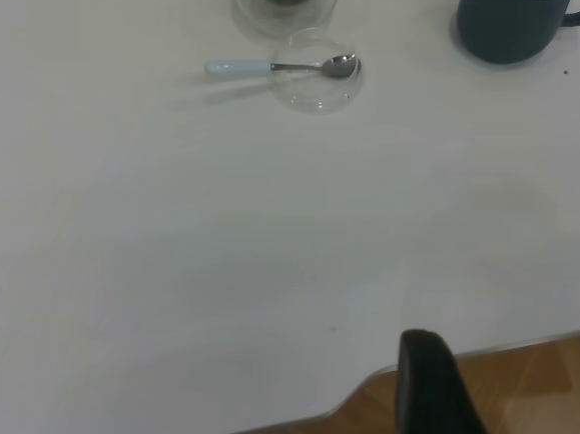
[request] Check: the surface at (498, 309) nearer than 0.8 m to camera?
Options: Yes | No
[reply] Yes
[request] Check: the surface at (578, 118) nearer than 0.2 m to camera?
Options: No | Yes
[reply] No
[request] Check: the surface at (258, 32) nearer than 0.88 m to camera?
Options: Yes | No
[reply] Yes
